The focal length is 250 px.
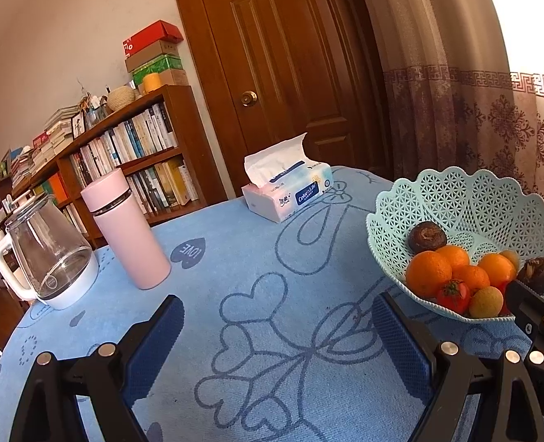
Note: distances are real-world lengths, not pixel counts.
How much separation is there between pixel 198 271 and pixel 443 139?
0.76 meters

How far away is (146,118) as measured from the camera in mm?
958

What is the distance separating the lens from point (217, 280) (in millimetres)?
296

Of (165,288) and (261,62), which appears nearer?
(165,288)

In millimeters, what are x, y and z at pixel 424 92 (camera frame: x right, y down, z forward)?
(465, -399, 605)

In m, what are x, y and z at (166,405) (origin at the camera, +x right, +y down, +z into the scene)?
(-0.091, 0.157, 0.160)

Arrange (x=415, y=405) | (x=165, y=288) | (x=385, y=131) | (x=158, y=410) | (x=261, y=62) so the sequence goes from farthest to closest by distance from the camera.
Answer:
(x=385, y=131) → (x=261, y=62) → (x=165, y=288) → (x=158, y=410) → (x=415, y=405)

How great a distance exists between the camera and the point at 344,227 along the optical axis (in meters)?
0.32

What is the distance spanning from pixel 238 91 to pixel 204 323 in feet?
3.47

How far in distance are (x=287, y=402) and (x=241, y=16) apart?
4.188ft

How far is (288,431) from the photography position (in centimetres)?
12.9

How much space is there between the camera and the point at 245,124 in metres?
1.10

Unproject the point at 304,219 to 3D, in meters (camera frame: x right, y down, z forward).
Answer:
(0.046, -0.002, 0.361)

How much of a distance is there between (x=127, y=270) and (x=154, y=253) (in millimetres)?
50

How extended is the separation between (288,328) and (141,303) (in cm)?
20.7

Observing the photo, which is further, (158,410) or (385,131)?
(385,131)

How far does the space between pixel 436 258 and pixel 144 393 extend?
0.655ft

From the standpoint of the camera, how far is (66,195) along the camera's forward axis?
1.10 meters

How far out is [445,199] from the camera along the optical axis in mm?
258

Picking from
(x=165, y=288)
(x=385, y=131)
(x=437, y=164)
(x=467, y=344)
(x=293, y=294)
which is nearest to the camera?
(x=467, y=344)

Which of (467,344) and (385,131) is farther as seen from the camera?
(385,131)

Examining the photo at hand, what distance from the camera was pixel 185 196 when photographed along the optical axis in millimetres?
1095

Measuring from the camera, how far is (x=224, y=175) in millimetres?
1235
